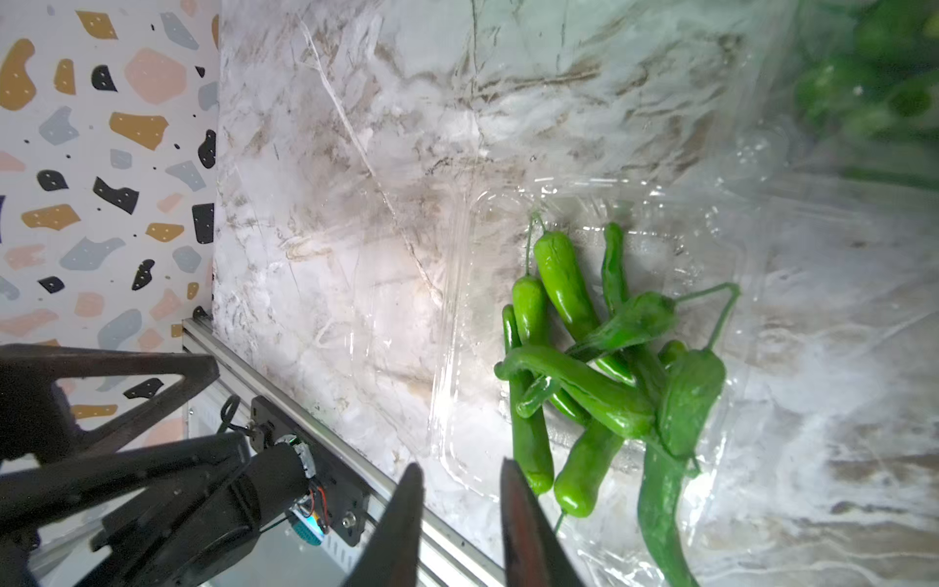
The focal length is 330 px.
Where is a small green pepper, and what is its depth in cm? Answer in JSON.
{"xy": [614, 404], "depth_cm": 13.3}
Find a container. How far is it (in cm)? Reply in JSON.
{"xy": [696, 239], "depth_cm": 17.4}
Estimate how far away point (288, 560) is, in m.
0.419
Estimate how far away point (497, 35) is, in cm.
21.6
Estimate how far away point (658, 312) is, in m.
0.138
